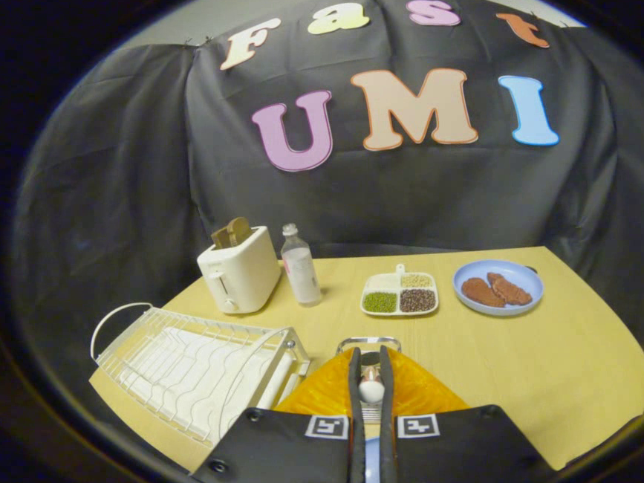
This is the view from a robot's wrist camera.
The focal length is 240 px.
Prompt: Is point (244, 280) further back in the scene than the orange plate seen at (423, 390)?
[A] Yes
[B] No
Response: [A] Yes

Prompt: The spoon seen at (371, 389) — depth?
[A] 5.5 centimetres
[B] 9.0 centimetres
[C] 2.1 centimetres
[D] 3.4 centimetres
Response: [B] 9.0 centimetres

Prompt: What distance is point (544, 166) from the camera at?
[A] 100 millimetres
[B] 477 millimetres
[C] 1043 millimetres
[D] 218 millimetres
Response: [B] 477 millimetres

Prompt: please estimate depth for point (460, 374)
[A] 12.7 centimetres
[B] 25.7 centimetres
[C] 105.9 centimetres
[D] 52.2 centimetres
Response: [B] 25.7 centimetres

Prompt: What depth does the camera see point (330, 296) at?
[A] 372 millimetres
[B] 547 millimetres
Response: [B] 547 millimetres

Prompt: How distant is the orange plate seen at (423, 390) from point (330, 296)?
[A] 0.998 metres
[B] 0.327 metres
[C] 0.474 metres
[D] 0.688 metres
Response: [C] 0.474 metres

